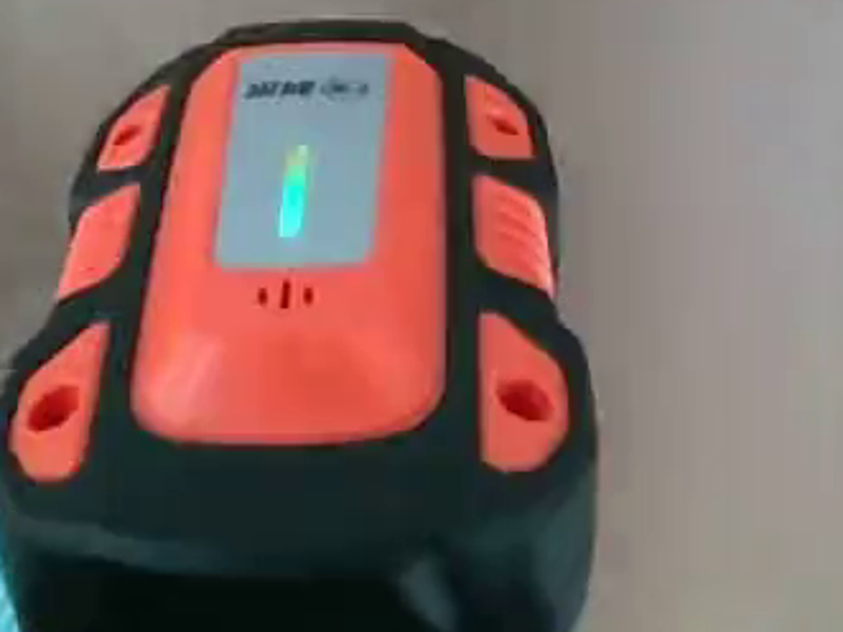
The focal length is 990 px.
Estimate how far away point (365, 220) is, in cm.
12.3
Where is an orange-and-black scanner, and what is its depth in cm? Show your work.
Location: (291, 439)
Edges: (3, 393), (589, 393)
Apparent size = 589 - 3 = 586 px
Physical size ≈ 6.5 cm
Depth = focal length × physical size / apparent size = 990 × 6.5 / 586 = 11.0 cm
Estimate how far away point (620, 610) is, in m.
0.636
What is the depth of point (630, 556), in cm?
61.3
